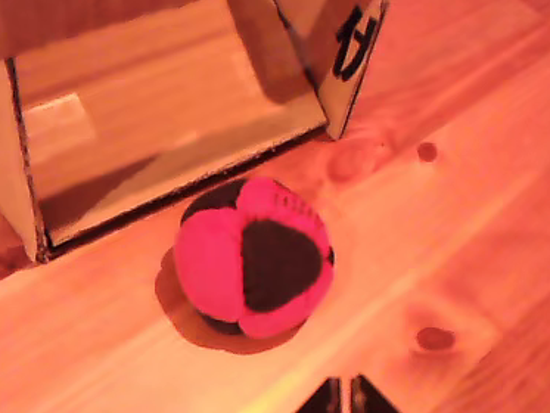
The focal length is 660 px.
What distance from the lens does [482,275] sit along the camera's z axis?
289mm

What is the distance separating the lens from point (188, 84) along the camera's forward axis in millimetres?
282

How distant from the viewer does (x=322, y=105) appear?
1.039 ft

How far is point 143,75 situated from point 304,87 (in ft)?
0.245

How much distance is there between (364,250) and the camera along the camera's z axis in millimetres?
286

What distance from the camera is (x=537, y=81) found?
1.230 ft

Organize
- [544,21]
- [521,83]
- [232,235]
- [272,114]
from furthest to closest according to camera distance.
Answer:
[544,21]
[521,83]
[272,114]
[232,235]

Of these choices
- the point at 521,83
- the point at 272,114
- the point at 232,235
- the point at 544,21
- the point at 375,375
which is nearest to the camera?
the point at 232,235

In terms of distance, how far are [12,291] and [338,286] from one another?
0.406 feet

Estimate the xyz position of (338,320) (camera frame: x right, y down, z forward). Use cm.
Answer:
(2.5, 4.6, 26.3)

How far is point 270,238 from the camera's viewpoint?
232 millimetres

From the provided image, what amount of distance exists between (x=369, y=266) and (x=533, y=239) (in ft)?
0.280

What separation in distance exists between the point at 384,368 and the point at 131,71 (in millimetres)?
153

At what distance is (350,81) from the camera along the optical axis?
0.970 ft

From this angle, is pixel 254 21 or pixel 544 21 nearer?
pixel 254 21

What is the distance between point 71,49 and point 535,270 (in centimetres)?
21.7

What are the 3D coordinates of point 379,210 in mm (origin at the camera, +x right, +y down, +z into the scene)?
(48, 2, 300)

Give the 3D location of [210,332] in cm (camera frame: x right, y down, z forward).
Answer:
(-2.4, 4.8, 25.1)

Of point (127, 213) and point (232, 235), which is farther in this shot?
point (127, 213)

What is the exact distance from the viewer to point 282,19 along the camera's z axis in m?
0.311

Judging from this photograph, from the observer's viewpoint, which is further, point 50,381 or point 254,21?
point 254,21

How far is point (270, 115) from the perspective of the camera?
0.981 feet

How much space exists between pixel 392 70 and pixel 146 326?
19.6cm
